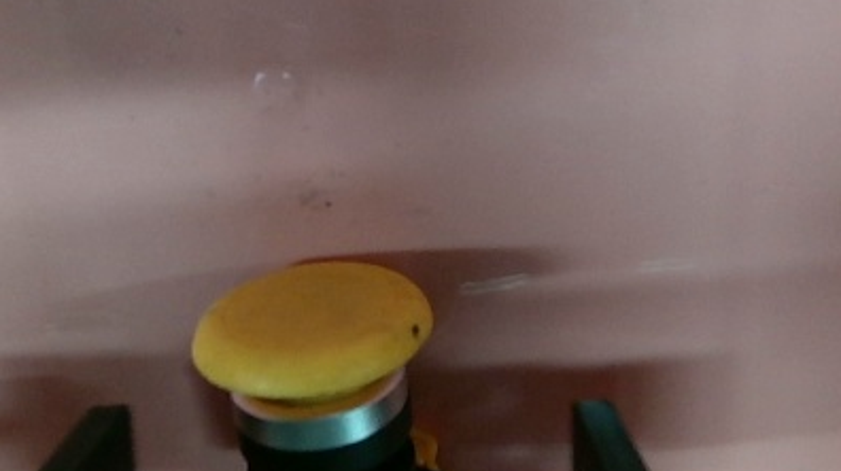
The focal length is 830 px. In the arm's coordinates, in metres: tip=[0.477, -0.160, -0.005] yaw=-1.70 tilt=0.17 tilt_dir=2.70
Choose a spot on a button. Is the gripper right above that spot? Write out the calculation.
Button: at (330, 469)
Where the gripper would land: (354, 431)
Offset right in the image ≈ 0.000 m
Offset up in the image ≈ 0.015 m, ignoring height (the point only appears below the landing spot because of the viewpoint)
Image right, in the arm's axes = (cos(yaw), sin(yaw)) = (cos(-1.70), sin(-1.70)) = (-0.129, -0.992)
Image up, in the arm's axes = (-sin(yaw), cos(yaw)) = (0.992, -0.129)
Move = offset right · image right + offset up · image up = 0.000 · (-0.129, -0.992) + 0.015 · (0.992, -0.129) = (0.015, -0.002) m
New position = tip + move = (0.477, -0.160) + (0.015, -0.002) = (0.492, -0.162) m
Distance to move = √(0.015² + (-0.002)²) = 0.015 m
Lined up (within 0.02 m)? 0.015 < 0.02, so yes
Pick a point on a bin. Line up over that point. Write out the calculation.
Bin: at (680, 43)
Where the gripper would land: (354, 431)
Offset right in the image ≈ 0.058 m
Offset up in the image ≈ 0.078 m
Image right, in the arm's axes = (cos(yaw), sin(yaw)) = (cos(-1.70), sin(-1.70)) = (-0.129, -0.992)
Image up, in the arm's axes = (-sin(yaw), cos(yaw)) = (0.992, -0.129)
Move = offset right · image right + offset up · image up = 0.058 · (-0.129, -0.992) + 0.078 · (0.992, -0.129) = (0.070, -0.068) m
New position = tip + move = (0.477, -0.160) + (0.070, -0.068) = (0.547, -0.228) m
Distance to move = √(0.070² + (-0.068)²) = 0.098 m
Lined up already (within 0.02 m)? 0.098 ≥ 0.02, so no
